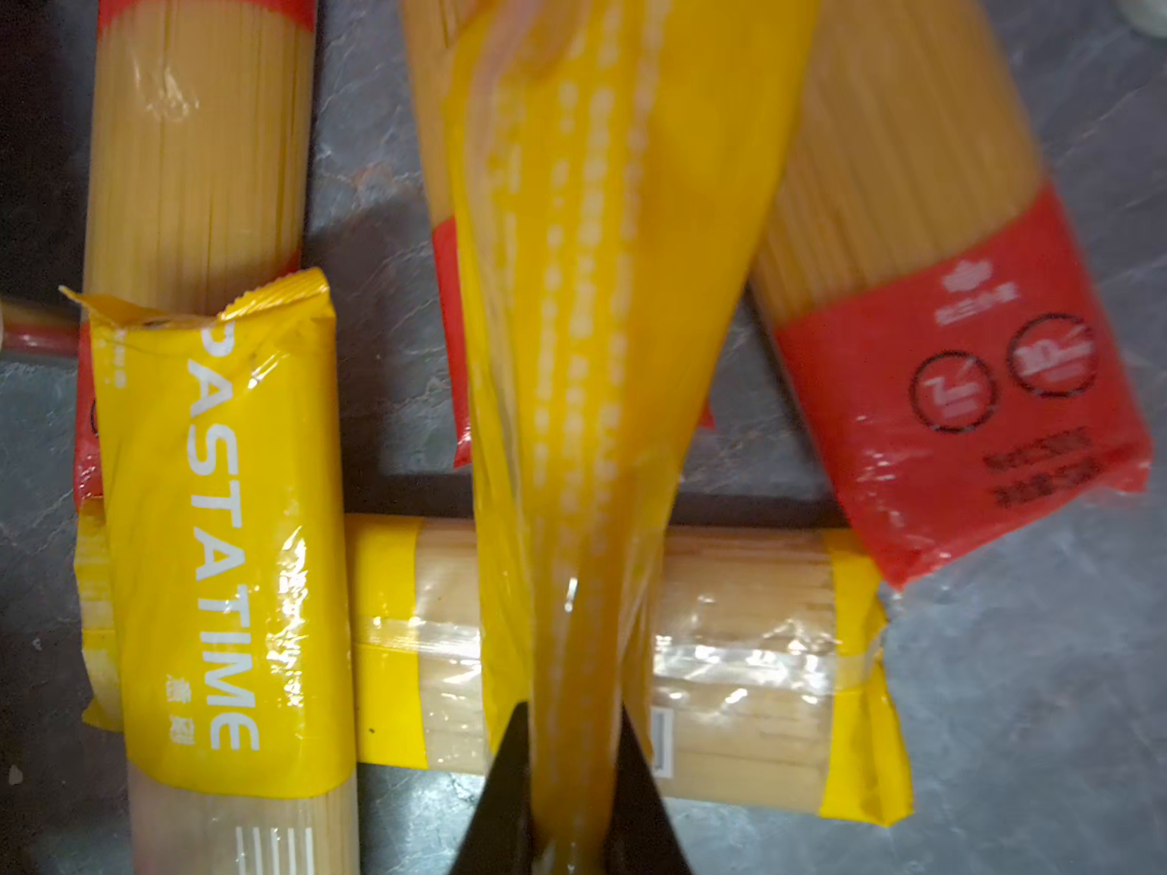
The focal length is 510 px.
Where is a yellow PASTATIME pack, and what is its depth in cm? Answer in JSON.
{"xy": [218, 393], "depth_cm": 14.4}
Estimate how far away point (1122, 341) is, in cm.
15.6
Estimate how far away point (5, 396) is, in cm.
23.3
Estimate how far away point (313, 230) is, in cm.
20.5
